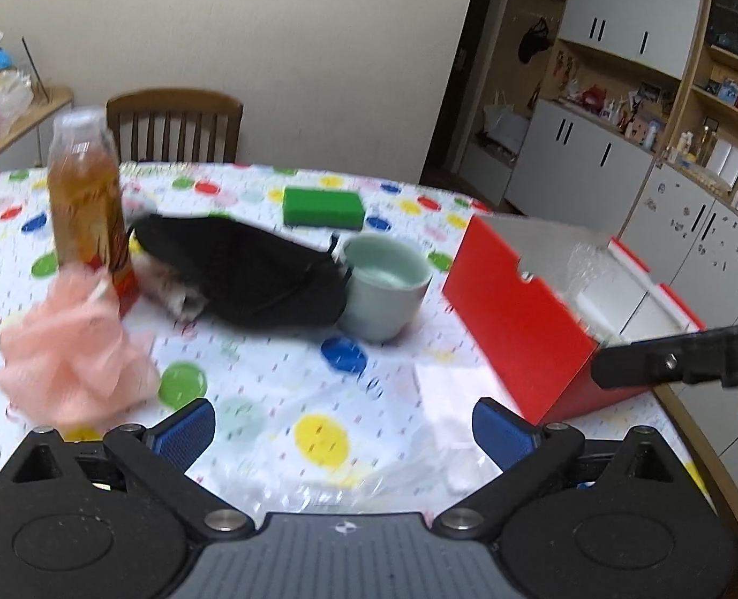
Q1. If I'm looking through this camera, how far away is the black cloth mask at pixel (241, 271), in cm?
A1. About 33.6 cm

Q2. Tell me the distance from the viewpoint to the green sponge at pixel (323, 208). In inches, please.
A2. About 19.4 in

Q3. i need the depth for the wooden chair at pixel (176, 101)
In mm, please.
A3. About 974 mm

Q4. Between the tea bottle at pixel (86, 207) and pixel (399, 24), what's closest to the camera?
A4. The tea bottle at pixel (86, 207)

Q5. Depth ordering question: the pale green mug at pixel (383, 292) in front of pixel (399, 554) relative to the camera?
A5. No

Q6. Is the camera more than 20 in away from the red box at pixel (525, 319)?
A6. No

